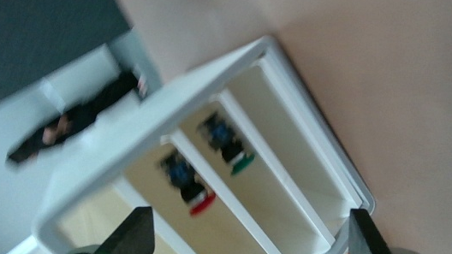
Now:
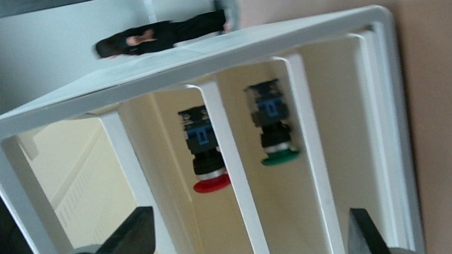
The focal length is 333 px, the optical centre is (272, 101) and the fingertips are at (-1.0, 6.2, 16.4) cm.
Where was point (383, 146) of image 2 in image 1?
[307, 128]
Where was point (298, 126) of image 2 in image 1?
[245, 137]
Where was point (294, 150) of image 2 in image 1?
[249, 155]
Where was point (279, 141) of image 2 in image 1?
[236, 153]
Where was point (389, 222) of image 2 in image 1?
[338, 182]
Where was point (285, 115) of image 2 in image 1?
[233, 134]
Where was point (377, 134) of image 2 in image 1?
[300, 121]
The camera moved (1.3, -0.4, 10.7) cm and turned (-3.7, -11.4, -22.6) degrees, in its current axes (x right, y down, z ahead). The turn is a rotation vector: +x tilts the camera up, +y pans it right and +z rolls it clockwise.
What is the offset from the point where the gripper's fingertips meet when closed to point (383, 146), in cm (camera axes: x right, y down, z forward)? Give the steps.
In image 1: (307, 128)
Lens distortion: small, but the parallax is too slight for a reliable depth
Estimated depth: about 29.6 cm
Right of the camera = (x - centre x) * depth / focal length = (383 - 272) * 29.6 / 333 = 9.9 cm
Down from the camera = (y - centre y) * depth / focal length = (146 - 101) * 29.6 / 333 = 4.0 cm
From the fingertips = (right, down, depth) - fingertips = (9.9, 4.0, 29.6) - (-1.0, 6.2, 16.4) = (10.9, -2.2, 13.2) cm
Would the fingertips close on that exact spot? no
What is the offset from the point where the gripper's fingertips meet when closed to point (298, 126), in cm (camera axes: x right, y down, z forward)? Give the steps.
In image 1: (245, 137)
Lens distortion: small
Corrected for the turn = (245, 137) rotated by (3.7, 11.4, 22.6) degrees = (302, 116)
Disparity in y = 116 - 126 = -10 px
Pixels from centre = 116 - 101 = 15 px
Depth = (focal length * move down - pixels from centre * move ahead) / disparity = (333 * (-0.4) - 15 * 10.7) / (-10) = (-133.2 - 160.5) / (-10) = -293.7 / (-10) = 29.4 cm
Right of the camera = (x - centre x) * depth / focal length = (298 - 272) * 29.4 / 333 = 2.3 cm
Down from the camera = (y - centre y) * depth / focal length = (126 - 101) * 29.4 / 333 = 2.2 cm
From the fingertips = (right, down, depth) - fingertips = (2.3, 2.2, 29.4) - (-1.0, 6.2, 16.4) = (3.3, -4.0, 13.0) cm
Would the fingertips close on that exact spot? no
